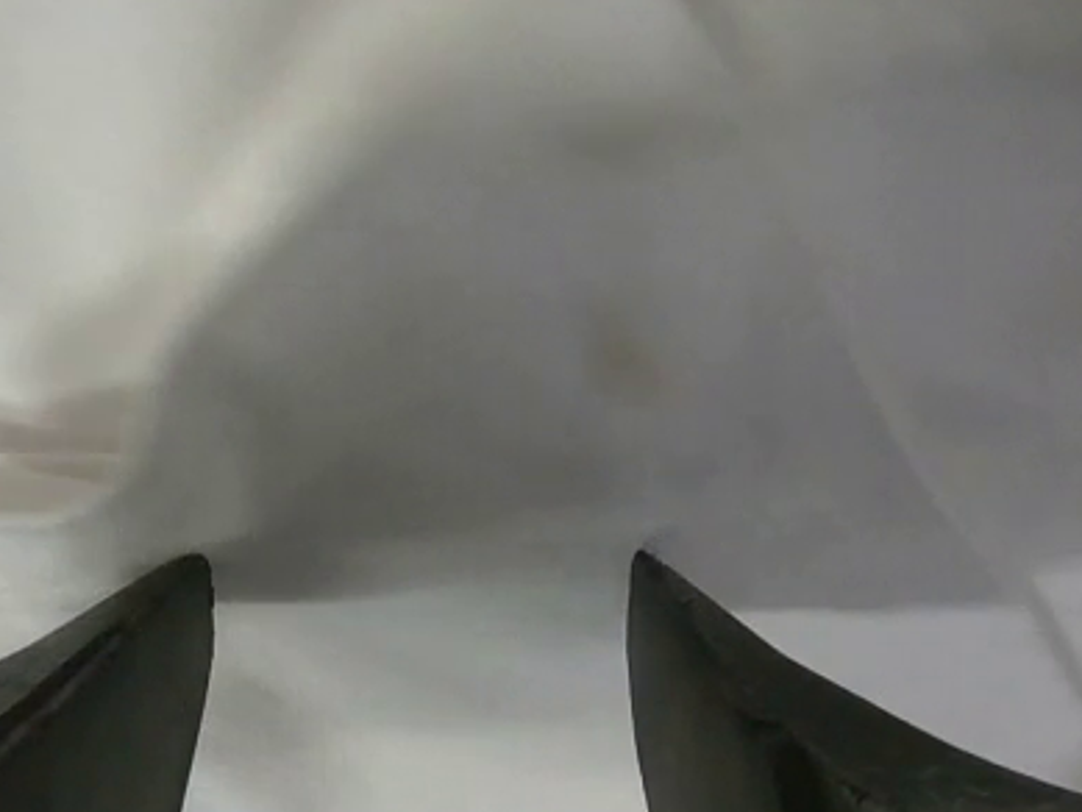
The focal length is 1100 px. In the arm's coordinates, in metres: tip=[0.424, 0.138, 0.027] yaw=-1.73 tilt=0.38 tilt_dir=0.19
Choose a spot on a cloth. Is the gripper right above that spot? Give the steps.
Cloth: at (415, 204)
Going straight down, the gripper lands at: (429, 533)
Error right in the image ≈ -0.001 m
Error up in the image ≈ 0.049 m
Image right, in the arm's axes = (cos(yaw), sin(yaw)) = (cos(-1.73), sin(-1.73)) = (-0.159, -0.987)
Image up, in the arm's axes = (-sin(yaw), cos(yaw)) = (0.987, -0.159)
Move = error right × image right + error up × image up = -0.001 × (-0.159, -0.987) + 0.049 × (0.987, -0.159) = (0.049, -0.007) m
Goal = tip + move = (0.424, 0.138) + (0.049, -0.007) = (0.473, 0.131) m
Length of the move = √(0.049² + (-0.007)²) = 0.049 m
Lined up (within 0.02 m)? 0.049 ≥ 0.02, so no
